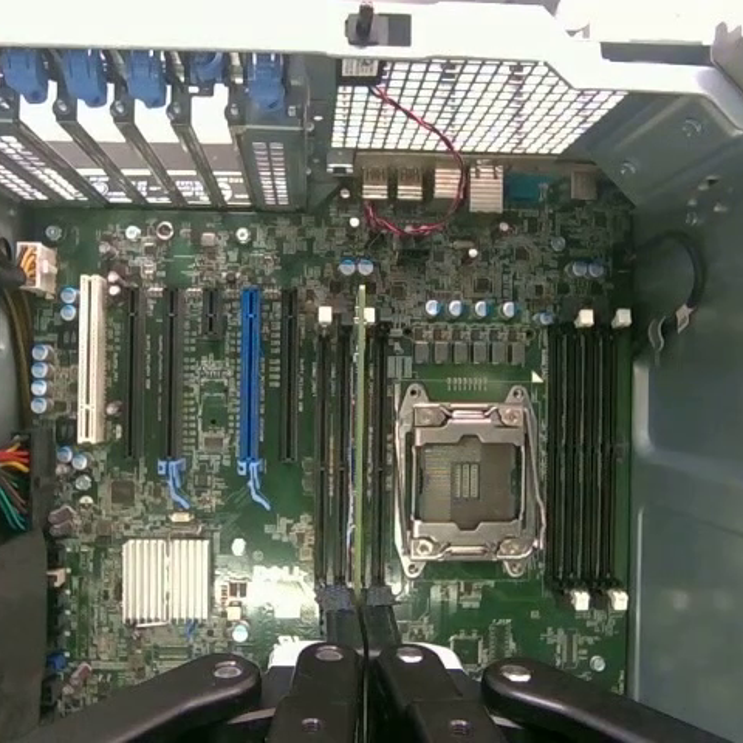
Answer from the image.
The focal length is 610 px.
Two claims: the CPU socket is to the left of the finned silver heatsink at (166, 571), or the CPU socket is to the right of the finned silver heatsink, from the camera's view. Which direction appears in the false claim: left or right?

left

With the camera turning leftward, would whatever is at the centre of the current view leave the shot earlier or later than the finned silver heatsink?

earlier

